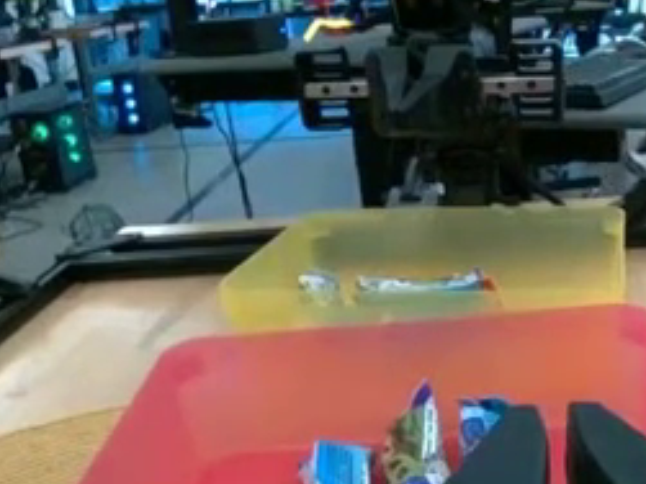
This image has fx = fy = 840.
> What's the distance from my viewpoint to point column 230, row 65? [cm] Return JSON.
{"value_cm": 125.8}
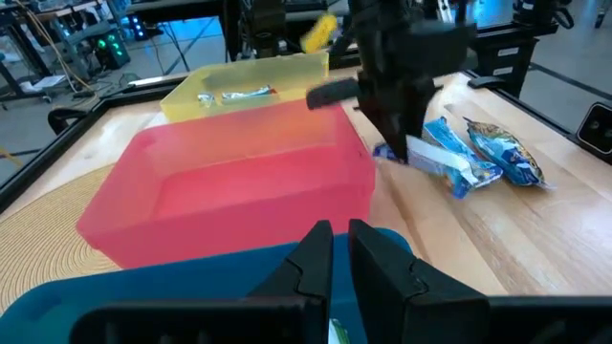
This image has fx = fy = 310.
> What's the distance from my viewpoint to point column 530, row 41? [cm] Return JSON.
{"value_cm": 67.5}
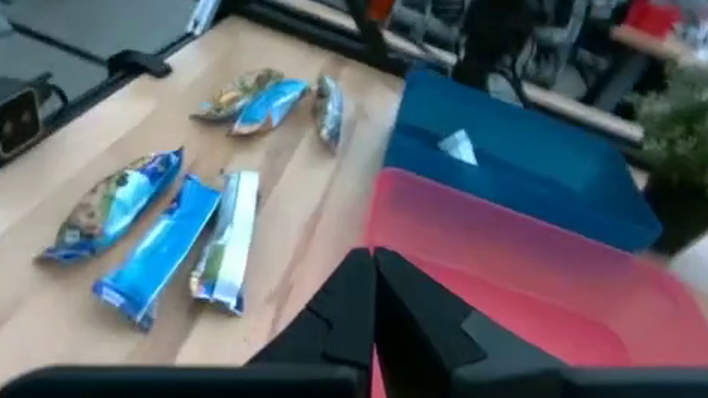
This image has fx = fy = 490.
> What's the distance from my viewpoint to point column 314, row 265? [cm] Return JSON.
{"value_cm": 36.6}
